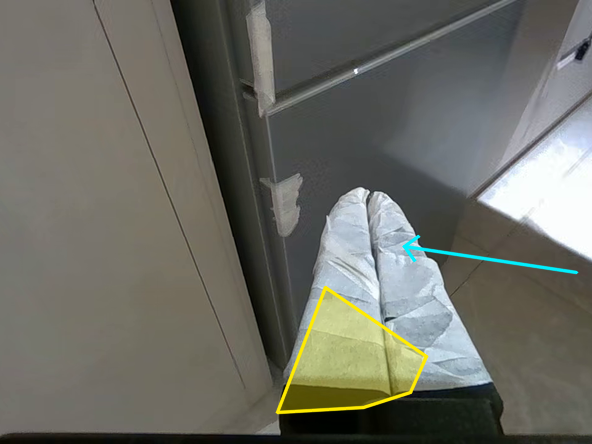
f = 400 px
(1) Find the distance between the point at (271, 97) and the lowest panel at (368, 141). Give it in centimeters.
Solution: 19.7 centimetres
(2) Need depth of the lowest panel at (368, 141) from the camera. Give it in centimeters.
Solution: 55.7 centimetres
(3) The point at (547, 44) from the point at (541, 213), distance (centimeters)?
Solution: 55.8 centimetres
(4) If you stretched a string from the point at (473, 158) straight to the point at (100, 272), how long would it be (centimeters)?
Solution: 79.0 centimetres
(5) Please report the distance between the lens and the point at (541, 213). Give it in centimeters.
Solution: 132.4 centimetres
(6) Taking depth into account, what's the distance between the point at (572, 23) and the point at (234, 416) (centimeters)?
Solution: 141.2 centimetres
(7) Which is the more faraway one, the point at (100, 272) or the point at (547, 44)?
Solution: The point at (547, 44)
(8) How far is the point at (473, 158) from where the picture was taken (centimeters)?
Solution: 89.7 centimetres
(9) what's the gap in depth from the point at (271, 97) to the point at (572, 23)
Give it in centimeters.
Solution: 70.8 centimetres
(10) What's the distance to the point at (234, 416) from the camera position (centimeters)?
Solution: 90.2 centimetres
